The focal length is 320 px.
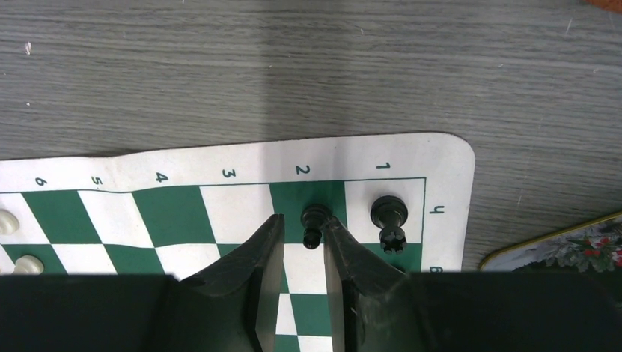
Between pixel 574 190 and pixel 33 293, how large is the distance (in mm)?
184

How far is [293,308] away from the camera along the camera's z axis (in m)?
0.196

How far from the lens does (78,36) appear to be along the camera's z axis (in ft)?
0.459

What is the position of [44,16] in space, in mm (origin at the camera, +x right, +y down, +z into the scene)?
(-115, -68, 138)

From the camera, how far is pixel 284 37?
130mm

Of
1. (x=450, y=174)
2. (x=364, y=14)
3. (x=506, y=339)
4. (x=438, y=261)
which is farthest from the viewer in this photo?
(x=438, y=261)

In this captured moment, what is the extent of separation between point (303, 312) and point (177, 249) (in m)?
0.085

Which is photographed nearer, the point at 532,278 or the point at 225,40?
the point at 532,278

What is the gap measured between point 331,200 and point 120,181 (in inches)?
4.41

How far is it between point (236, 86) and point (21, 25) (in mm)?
98

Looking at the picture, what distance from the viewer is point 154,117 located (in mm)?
153

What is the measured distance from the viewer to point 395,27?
0.124m

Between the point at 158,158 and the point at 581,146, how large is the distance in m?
0.192

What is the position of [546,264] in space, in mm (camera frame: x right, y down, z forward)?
(104, 39, 142)

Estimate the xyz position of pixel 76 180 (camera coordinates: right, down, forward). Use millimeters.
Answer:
(-127, 2, 173)

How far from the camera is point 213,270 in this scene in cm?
8.2

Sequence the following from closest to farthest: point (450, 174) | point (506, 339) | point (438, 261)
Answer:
1. point (506, 339)
2. point (450, 174)
3. point (438, 261)

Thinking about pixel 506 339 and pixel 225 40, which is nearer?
pixel 506 339

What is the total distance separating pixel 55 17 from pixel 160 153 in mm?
71

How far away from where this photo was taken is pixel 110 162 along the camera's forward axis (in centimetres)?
16.5

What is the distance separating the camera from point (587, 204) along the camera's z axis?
0.146 m

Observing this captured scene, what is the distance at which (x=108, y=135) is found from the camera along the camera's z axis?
160 mm

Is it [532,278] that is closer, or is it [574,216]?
[532,278]
